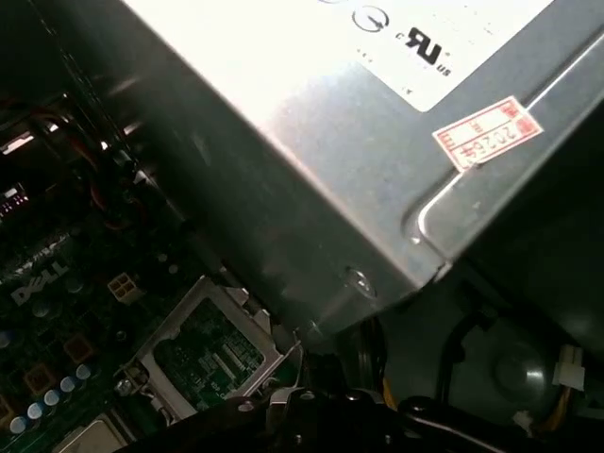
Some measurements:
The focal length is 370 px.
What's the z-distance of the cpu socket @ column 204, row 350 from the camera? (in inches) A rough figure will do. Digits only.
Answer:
7
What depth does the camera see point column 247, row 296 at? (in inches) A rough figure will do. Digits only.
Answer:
7
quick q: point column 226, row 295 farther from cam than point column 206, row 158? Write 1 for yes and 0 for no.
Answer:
1
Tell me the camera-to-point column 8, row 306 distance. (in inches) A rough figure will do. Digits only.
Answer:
7
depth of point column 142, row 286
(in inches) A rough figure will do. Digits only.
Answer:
7
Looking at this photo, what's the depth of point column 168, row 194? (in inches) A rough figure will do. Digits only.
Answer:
8
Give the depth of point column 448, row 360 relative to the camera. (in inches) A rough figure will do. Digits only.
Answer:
7
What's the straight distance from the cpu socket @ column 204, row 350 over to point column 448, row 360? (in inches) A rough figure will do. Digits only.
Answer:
5
